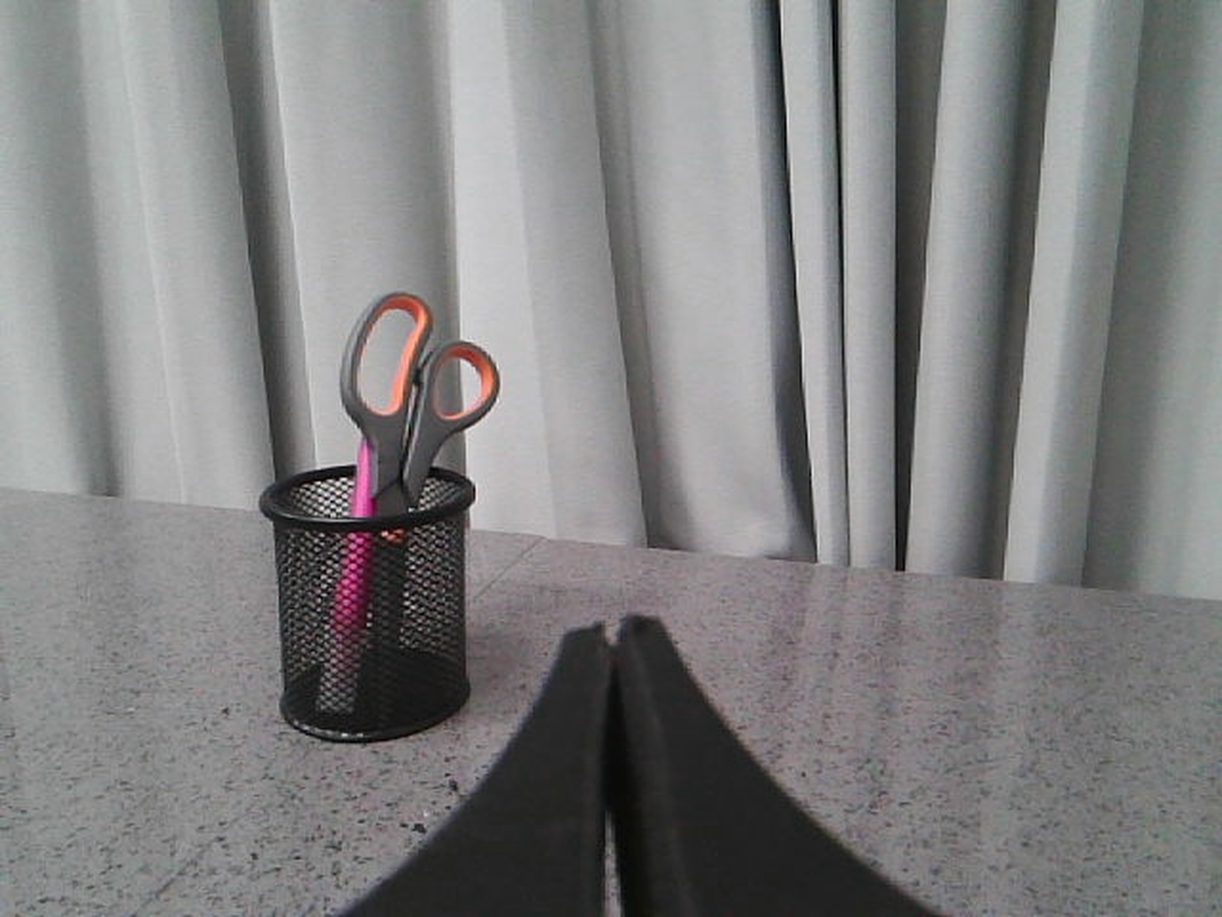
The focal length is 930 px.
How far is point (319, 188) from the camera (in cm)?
63.4
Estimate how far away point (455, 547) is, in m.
0.404
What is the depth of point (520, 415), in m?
0.635
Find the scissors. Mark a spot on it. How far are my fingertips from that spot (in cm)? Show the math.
Where the fingertips would meet: at (623, 692), depth ≈ 11.7 cm
Scissors: at (405, 430), depth ≈ 44.0 cm
Ahead = object depth − fingertip depth = 44.0 − 11.7 = 32.3 cm
Right of the fingertips ≈ -10.1 cm
Down from the fingertips ≈ -3.6 cm
Straight-line distance = √(ahead² + right² + down²) = √(32.3² + (-10.1)² + (-3.6)²) = 34.0 cm
